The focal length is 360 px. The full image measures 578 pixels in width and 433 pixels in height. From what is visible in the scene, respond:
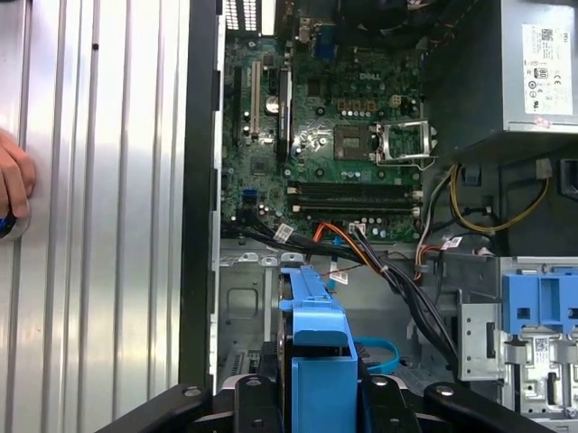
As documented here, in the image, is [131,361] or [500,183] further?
[500,183]

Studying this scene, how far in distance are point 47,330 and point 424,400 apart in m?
0.446

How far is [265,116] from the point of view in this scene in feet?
1.400

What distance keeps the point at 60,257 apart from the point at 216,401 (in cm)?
39.5

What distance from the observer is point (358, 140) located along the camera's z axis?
433 mm

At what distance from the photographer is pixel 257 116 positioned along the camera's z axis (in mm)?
414

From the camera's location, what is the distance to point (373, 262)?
371mm

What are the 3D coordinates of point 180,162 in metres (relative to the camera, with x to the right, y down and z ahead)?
(-0.131, -0.072, 0.437)

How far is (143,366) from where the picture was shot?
41.9cm

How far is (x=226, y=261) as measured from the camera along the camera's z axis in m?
0.292

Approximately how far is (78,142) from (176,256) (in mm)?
183

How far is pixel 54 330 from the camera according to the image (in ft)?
1.357

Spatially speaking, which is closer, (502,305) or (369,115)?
(502,305)

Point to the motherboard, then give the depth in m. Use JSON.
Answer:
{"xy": [334, 144], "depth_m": 0.431}

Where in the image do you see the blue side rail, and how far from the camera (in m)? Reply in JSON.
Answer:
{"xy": [316, 343], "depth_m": 0.121}

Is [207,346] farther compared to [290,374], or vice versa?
[207,346]

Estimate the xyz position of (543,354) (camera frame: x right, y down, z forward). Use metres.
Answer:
(0.206, 0.107, 0.285)

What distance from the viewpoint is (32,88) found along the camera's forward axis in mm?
431

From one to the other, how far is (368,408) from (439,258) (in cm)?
29.7
